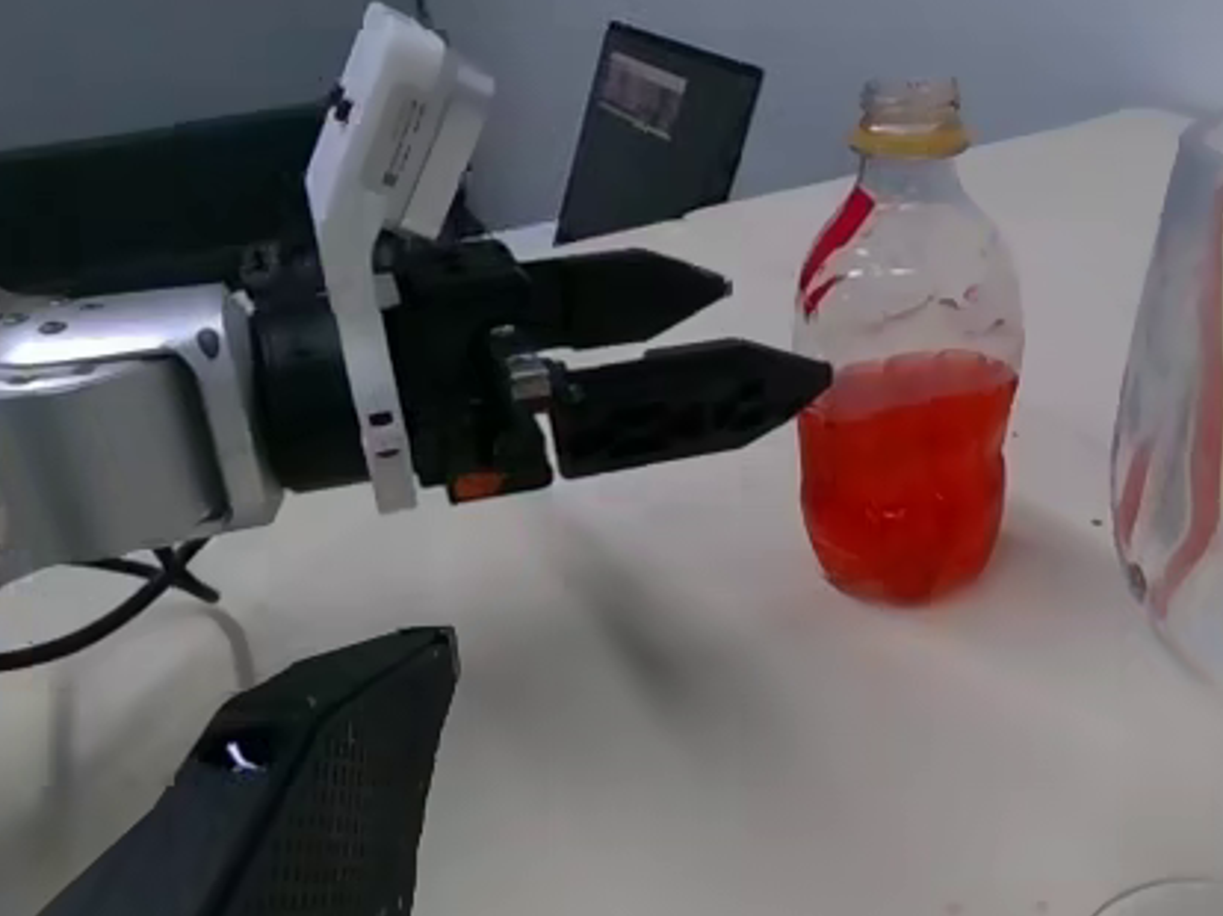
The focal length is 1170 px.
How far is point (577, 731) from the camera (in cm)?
33.9
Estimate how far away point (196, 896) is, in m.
0.061
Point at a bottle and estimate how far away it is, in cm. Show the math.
Position in the image: (908, 282)
Edge pixels: (908, 84), (908, 601)
Size in the image = 601 - 84 = 517 px
Actual size ≈ 15.1 cm
Distance from the camera = focal length · actual size / size in the image = 1170 · 15.1 / 517 = 34.2 cm
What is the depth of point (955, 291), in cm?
31.8
